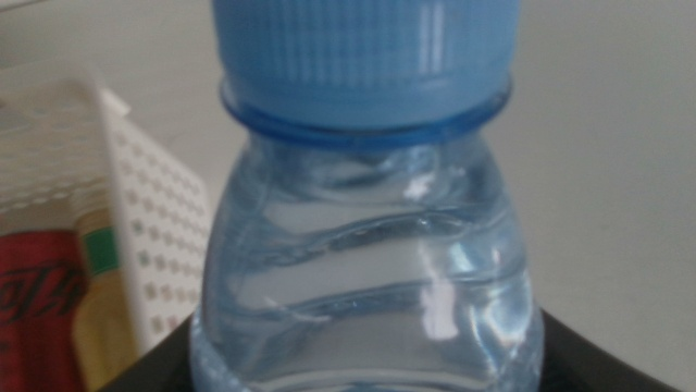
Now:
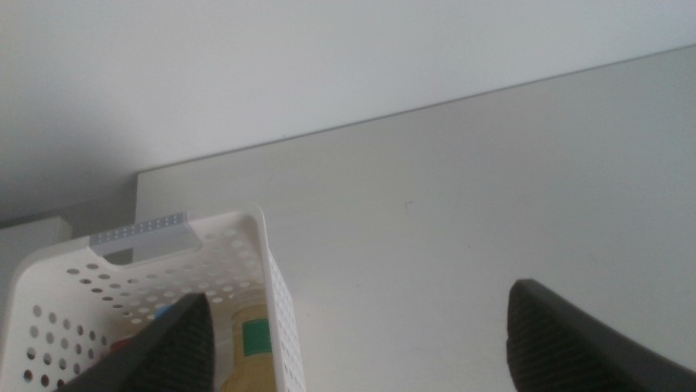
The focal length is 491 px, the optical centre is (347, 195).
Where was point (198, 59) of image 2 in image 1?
out of view
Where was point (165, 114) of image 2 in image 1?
out of view
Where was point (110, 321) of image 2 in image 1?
out of view
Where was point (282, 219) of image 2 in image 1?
[183, 82]
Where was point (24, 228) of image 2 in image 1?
out of view
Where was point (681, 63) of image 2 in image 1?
out of view
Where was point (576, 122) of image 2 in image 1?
out of view
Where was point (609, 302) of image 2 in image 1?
[595, 189]
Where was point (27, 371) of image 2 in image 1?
out of view
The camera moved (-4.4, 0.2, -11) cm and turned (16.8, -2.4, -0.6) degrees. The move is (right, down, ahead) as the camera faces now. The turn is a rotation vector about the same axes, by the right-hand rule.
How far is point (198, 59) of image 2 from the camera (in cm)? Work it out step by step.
In image 1: out of view, so can't triangulate
Estimated depth ≈ 44.0 cm
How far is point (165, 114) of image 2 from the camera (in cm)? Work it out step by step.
In image 1: out of view, so can't triangulate
Estimated depth ≈ 49.1 cm
